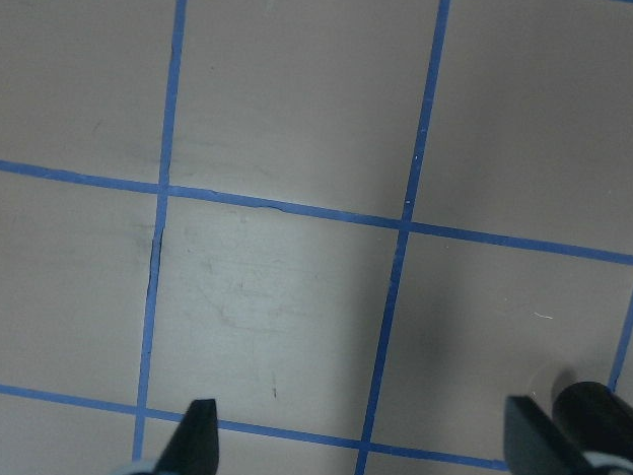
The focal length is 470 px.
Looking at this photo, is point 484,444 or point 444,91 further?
point 484,444

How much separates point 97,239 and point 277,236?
0.593ft

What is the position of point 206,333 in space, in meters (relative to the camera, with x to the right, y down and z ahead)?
(-0.113, 0.099, 0.485)

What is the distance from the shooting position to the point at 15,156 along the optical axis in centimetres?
46.4

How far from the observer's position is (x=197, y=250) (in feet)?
1.55

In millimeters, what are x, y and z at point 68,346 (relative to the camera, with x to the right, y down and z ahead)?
(-259, 114, 492)

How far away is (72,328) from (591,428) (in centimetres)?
51.2

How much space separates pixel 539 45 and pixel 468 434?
0.39 meters

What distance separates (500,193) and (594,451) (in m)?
0.24

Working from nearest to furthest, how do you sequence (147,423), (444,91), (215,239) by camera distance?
(444,91)
(215,239)
(147,423)

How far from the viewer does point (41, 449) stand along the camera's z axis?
20.16 inches

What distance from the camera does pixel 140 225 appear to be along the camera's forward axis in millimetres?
470

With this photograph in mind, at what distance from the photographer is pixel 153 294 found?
48.1 cm

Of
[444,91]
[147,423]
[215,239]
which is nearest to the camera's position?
[444,91]

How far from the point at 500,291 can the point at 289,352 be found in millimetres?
222

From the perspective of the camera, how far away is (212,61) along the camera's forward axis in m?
0.44

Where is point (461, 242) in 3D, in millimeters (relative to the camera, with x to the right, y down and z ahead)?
(143, 5, 461)

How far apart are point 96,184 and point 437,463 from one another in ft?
1.49

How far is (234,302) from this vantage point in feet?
1.57

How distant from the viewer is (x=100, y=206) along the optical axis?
0.47 m

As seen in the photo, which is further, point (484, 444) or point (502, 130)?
point (484, 444)

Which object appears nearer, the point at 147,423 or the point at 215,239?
the point at 215,239

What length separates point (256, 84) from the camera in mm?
445
